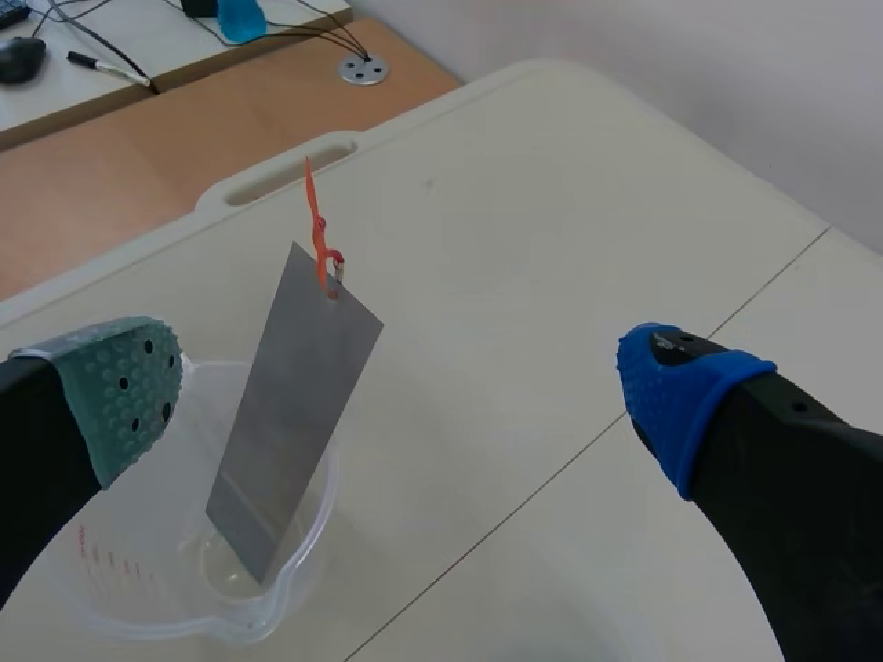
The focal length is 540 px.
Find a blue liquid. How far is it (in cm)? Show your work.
Position in the image: (243, 26)
Edge pixels: (218, 21), (265, 21)
Size in the image = 265 - 218 = 47 px
Physical size ≈ 6.8 cm
Distance from the camera = focal length × physical size / size in the image = 540 × 6.8 / 47 = 78.1 cm
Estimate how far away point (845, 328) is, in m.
0.33
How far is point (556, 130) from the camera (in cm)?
41.1
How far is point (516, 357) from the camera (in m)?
0.30
